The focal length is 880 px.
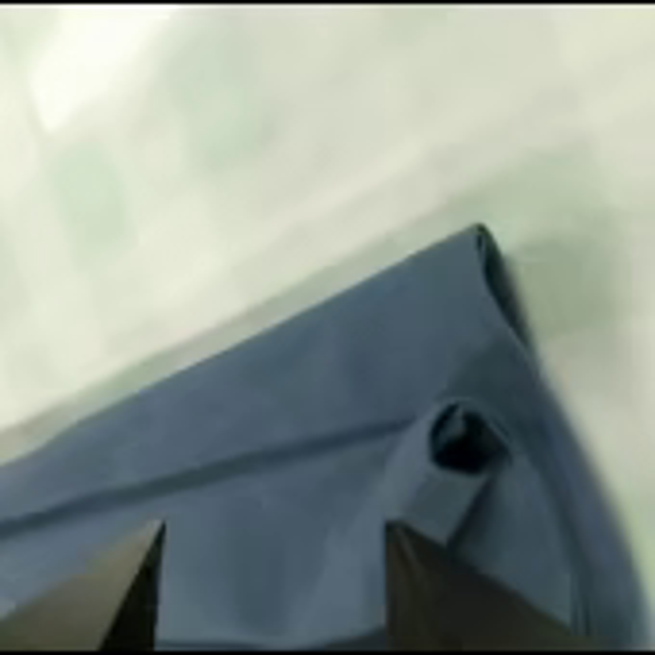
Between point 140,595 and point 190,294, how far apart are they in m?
0.14

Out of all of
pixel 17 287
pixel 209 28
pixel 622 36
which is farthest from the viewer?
pixel 17 287

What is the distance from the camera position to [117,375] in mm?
324

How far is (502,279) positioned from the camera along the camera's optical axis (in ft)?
0.71

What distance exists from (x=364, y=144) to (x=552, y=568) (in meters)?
0.12

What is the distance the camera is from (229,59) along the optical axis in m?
0.25

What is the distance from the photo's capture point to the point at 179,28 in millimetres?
264

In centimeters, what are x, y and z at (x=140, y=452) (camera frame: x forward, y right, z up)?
(30.7, -6.6, -4.4)

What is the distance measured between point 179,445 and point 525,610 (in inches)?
6.66

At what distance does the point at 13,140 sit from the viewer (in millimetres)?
335

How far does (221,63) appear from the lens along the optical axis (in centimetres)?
25.7

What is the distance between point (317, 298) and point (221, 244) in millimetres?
40

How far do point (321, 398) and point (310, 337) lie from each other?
0.02 meters

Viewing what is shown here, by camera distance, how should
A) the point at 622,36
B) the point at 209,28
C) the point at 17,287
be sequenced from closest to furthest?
the point at 622,36, the point at 209,28, the point at 17,287

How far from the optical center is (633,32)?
183mm

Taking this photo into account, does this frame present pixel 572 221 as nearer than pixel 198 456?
Yes

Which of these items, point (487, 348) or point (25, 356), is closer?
point (487, 348)

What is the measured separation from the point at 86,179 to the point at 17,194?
0.155 ft

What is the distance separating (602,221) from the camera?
0.20 m

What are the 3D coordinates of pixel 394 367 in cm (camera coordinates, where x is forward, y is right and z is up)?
(23.8, 1.8, -1.1)

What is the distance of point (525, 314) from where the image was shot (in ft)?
0.70

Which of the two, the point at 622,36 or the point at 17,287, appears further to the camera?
the point at 17,287

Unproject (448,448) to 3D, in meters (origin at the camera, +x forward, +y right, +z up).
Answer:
(0.229, 0.031, -0.031)
